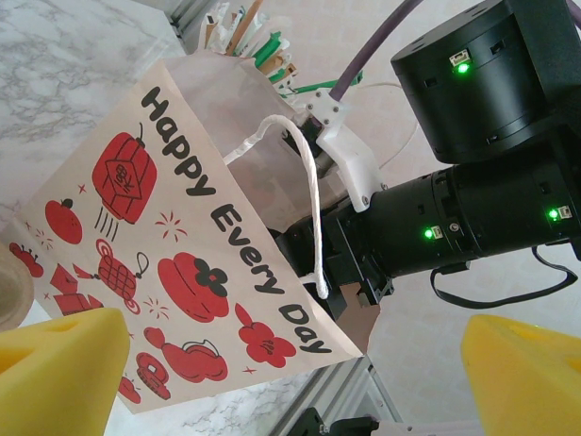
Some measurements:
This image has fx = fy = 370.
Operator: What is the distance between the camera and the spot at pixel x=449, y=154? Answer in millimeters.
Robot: approx. 181 mm
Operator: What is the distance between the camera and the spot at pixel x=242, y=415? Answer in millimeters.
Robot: approx. 454 mm
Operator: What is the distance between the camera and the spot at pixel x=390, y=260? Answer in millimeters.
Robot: approx. 222 mm
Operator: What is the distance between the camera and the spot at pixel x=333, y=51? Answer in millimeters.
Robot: approx. 641 mm
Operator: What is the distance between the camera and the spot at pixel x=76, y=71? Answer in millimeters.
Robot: approx. 485 mm
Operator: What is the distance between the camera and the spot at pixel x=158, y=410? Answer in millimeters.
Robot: approx. 380 mm
